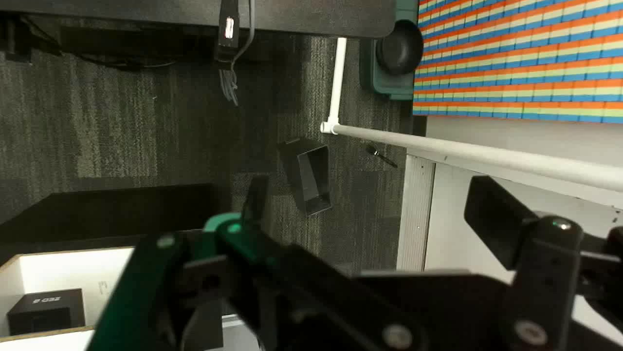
Does the camera see pixel (281, 310) from a shorter distance than pixel (514, 315)?
Answer:
No
How far from the camera would you say pixel (522, 232) is (centimeters)?
Answer:
12.3 centimeters
Depth comparison between pixel (256, 247) and pixel (384, 328): which is farther?
Answer:
Pixel (256, 247)
Find the distance between pixel (195, 246) and the camera. [centimeters]
Answer:
10.8 centimeters
If I'm looking through this camera, how far away is pixel (138, 332) (centimeters)?
Answer:
7.3 centimeters
